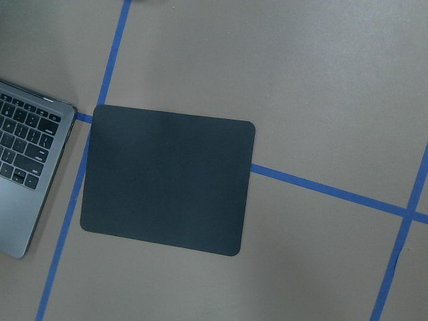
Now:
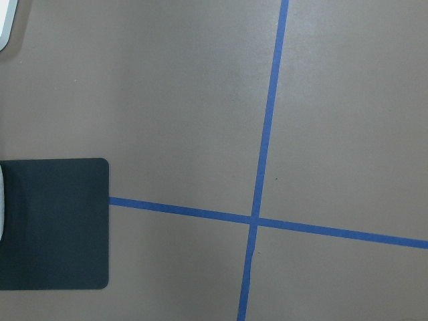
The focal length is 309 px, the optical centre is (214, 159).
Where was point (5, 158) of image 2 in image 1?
[149, 108]
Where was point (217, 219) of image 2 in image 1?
[366, 206]
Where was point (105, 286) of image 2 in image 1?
[236, 254]
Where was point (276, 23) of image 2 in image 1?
out of view
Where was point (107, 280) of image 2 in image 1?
[238, 248]
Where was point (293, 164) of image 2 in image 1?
out of view
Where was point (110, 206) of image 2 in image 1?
[251, 173]
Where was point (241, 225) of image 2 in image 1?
[393, 217]
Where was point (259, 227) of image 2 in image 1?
[413, 221]
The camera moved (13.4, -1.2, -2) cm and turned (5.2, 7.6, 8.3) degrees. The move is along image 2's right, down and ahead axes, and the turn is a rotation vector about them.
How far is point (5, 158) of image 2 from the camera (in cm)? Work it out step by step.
Match in image 1: (149, 108)
Lens distortion: small
With the camera's turn undone = (149, 108) rotated by (-5.2, -7.6, -8.3) degrees = (101, 148)
Parallax in x = 101 - 5 = 96 px
Pixels from centre = 101 - 214 = -113 px
Depth = (focal length * move right - pixels from centre * move ahead) / parallax = (309 * 13.4 - (-113) * (-2)) / 96 = (4140.6 - 226) / 96 = 3914.6 / 96 = 40.8 cm
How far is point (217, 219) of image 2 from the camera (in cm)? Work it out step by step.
Match in image 1: (366, 206)
Lens distortion: small
With the camera's turn undone = (366, 206) rotated by (-5.2, -7.6, -8.3) degrees = (327, 213)
Parallax in x = 327 - 217 = 110 px
Pixels from centre = 327 - 214 = 113 px
Depth = (focal length * move right - pixels from centre * move ahead) / parallax = (309 * 13.4 - 113 * (-2)) / 110 = (4140.6 - (-226)) / 110 = 4366.6 / 110 = 39.7 cm
